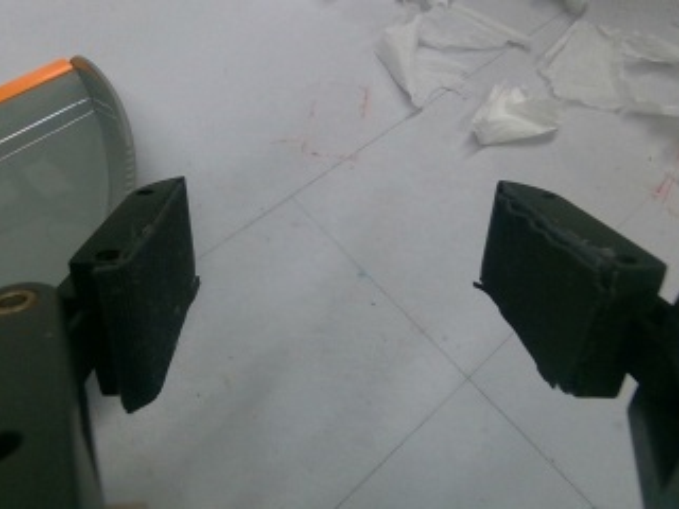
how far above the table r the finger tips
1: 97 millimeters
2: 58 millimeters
2
